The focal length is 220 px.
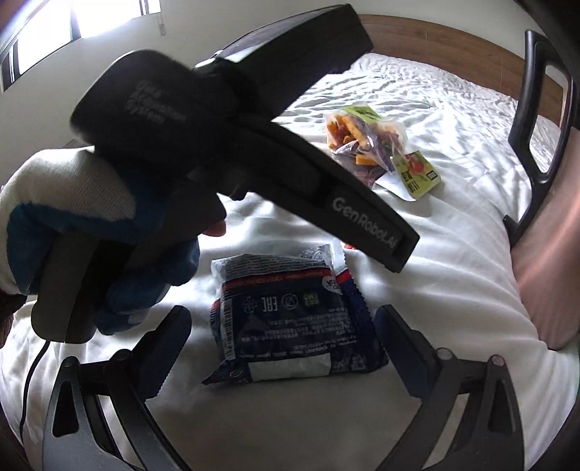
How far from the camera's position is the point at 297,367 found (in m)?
0.091

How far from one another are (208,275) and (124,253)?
0.077 m

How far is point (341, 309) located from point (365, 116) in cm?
17.0

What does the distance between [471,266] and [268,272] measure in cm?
14.2

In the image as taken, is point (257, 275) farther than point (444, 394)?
Yes

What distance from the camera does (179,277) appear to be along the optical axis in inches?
3.34

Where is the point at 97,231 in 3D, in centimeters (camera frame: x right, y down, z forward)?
(-4.7, -0.3, 4.3)

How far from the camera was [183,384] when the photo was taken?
0.099 m

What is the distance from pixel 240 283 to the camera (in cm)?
10.9

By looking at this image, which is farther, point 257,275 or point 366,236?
point 257,275

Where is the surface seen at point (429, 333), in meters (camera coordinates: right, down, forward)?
(0.080, 0.049, 0.095)

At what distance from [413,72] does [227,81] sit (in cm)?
126.4

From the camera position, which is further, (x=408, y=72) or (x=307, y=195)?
(x=408, y=72)

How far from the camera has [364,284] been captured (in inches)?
4.82

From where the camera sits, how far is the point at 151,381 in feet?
0.211

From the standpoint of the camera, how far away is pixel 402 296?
0.367 ft

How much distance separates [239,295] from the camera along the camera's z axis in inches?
4.13

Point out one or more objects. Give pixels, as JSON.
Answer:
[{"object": "wooden headboard", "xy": [452, 32]}]
